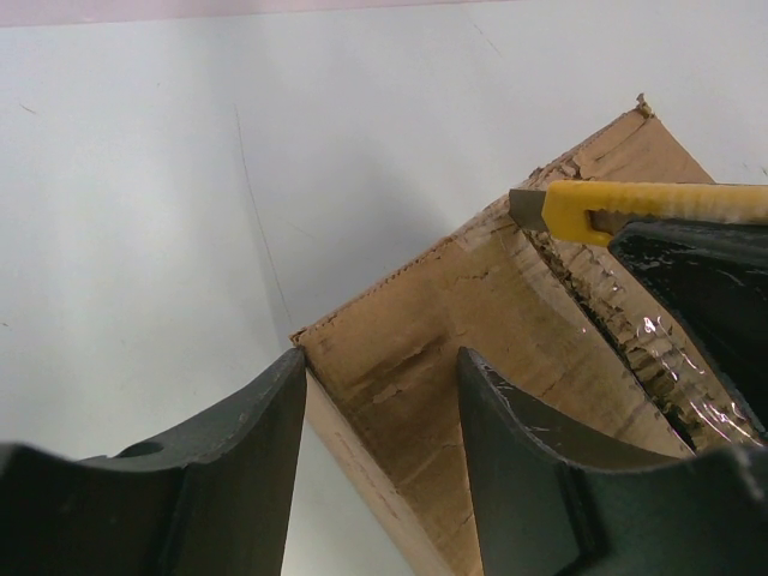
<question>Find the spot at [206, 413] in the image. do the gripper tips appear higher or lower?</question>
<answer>Higher.</answer>
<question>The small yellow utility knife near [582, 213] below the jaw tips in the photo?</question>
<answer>No.</answer>
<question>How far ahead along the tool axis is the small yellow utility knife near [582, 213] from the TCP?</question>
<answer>Approx. 3.5 centimeters.</answer>
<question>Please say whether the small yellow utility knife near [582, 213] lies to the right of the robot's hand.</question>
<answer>Yes.</answer>
